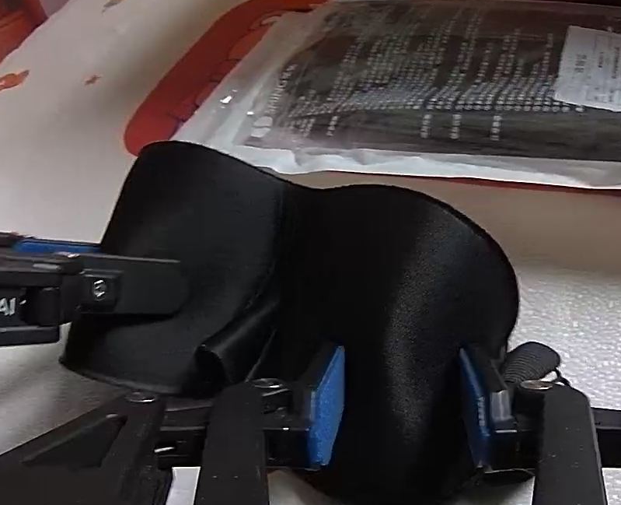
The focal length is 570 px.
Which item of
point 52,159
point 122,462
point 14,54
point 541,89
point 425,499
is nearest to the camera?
point 122,462

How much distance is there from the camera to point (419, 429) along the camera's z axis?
13.0 cm

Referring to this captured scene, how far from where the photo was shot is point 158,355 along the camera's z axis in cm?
17.1

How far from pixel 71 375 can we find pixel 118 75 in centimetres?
23.8

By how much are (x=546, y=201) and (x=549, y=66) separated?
0.060 metres

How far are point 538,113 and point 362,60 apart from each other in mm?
94

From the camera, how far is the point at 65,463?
77 mm

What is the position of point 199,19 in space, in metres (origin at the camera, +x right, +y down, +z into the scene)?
(-0.087, -0.170, 0.403)

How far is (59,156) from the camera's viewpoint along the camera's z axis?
333mm

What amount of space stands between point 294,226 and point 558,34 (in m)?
0.148

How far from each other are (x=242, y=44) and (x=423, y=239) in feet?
0.845

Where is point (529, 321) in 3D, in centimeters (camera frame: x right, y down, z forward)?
(7.1, 2.3, 18.0)

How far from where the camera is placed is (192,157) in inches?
8.23

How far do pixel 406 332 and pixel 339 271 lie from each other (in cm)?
2.8

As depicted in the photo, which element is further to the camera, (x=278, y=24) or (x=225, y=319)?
(x=278, y=24)

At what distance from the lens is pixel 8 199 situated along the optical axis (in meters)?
0.322

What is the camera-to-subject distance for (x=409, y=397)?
0.438 ft

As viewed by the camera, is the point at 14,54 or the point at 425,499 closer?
the point at 425,499

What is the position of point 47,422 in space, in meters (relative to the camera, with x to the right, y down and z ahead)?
(-0.106, 0.067, 0.207)

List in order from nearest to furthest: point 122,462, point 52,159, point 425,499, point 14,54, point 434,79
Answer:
point 122,462 < point 425,499 < point 434,79 < point 52,159 < point 14,54

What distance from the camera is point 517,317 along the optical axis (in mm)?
165

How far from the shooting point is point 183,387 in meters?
0.165

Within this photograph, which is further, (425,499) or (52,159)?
(52,159)
